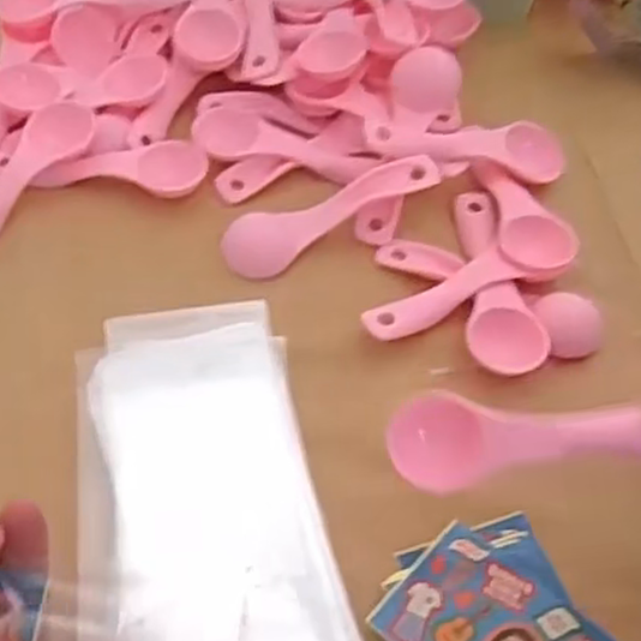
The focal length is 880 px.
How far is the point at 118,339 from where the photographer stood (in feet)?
1.249

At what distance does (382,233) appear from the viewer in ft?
1.477

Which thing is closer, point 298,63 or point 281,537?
point 281,537

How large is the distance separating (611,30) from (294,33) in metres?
0.197

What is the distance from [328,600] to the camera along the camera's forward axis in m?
0.330

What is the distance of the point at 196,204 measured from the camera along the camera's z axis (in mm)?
454

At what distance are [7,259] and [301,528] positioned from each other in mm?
202

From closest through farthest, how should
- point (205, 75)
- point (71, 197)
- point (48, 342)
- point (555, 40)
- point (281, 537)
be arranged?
point (281, 537) < point (48, 342) < point (71, 197) < point (205, 75) < point (555, 40)

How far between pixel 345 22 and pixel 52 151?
0.172 m

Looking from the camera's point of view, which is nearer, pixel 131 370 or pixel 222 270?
pixel 131 370

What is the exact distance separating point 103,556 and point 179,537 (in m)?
0.030

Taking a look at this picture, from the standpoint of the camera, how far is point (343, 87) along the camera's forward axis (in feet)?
1.620

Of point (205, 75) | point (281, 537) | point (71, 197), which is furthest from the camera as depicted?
point (205, 75)

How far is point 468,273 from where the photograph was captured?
1.411ft

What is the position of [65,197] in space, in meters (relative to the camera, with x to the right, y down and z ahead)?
(-0.129, -0.062, 0.444)

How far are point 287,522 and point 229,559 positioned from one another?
0.028 metres

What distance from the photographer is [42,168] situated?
17.55 inches

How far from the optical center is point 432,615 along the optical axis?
0.336 meters

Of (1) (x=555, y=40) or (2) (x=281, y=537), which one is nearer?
(2) (x=281, y=537)

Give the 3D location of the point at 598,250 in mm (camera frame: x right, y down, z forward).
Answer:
(142, -36, 460)

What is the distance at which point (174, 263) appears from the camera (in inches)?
17.05

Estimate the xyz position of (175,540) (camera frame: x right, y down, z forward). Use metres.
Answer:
(-0.056, 0.086, 0.338)

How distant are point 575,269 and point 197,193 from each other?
0.196m
